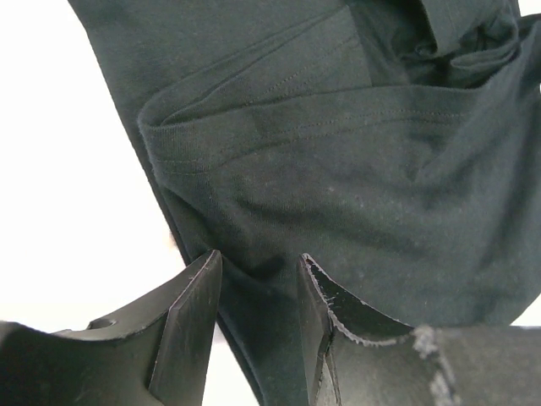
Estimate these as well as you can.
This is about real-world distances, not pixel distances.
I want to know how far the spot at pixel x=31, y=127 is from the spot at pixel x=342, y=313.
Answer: 12.7 cm
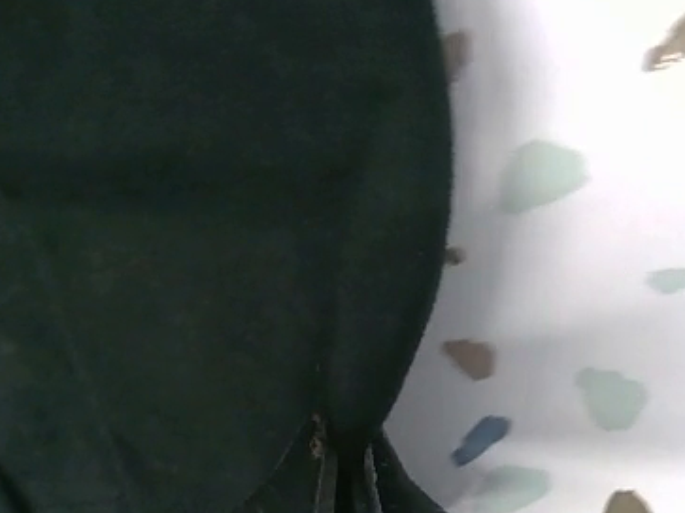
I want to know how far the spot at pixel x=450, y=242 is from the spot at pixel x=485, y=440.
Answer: 4.4 cm
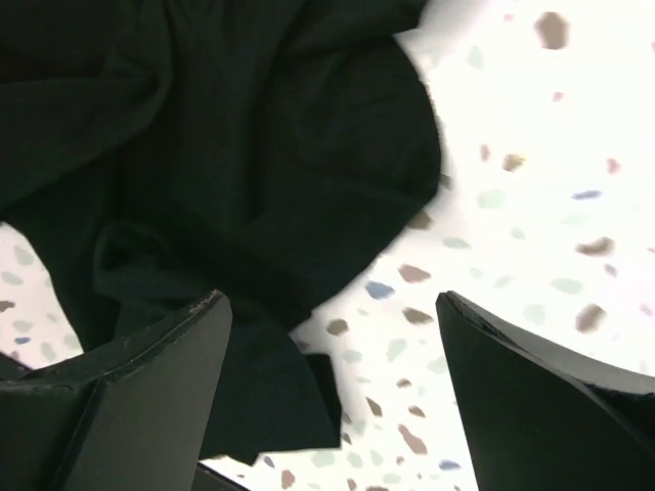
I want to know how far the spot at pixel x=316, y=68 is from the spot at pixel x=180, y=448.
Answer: 21.2 cm
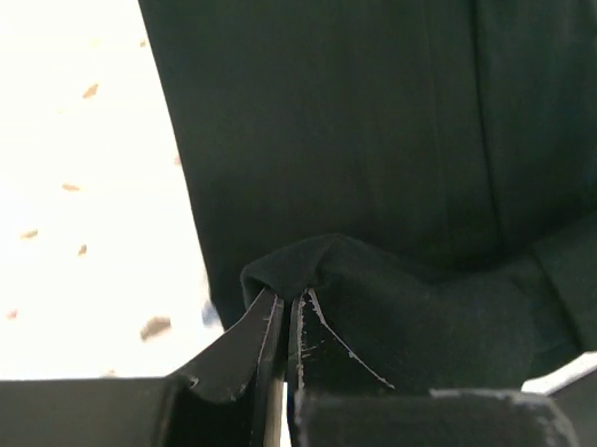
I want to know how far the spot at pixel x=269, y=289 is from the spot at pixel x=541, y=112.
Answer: 22.0 cm
